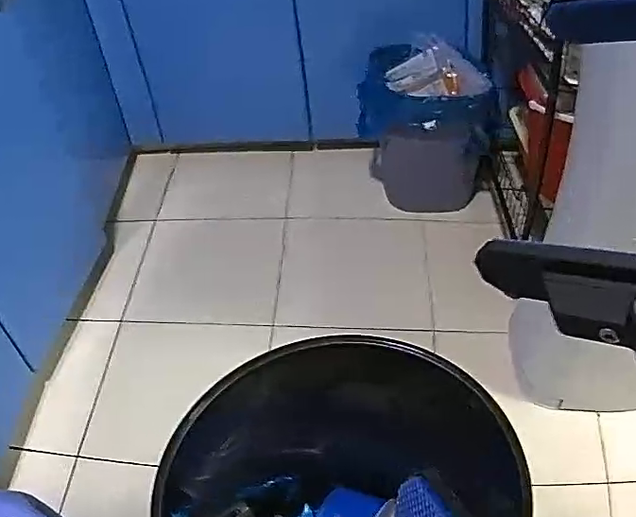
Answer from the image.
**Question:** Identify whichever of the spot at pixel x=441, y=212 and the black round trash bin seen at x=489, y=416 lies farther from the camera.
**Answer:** The spot at pixel x=441, y=212 is the farther one.

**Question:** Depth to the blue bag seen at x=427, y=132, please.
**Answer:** Approximately 111.8 cm.

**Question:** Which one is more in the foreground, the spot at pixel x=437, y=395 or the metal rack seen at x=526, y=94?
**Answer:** It's the spot at pixel x=437, y=395.

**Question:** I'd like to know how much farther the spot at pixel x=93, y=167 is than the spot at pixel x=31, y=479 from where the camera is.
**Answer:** Roughly 35.0 cm.

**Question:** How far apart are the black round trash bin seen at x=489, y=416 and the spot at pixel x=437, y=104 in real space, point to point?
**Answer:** Roughly 83.2 cm in a straight line.

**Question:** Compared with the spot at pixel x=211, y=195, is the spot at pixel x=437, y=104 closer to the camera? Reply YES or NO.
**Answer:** YES

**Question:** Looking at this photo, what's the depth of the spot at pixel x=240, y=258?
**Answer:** I'd say 120.3 cm.

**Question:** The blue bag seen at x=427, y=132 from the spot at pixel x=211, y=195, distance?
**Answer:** roughly 53.5 cm

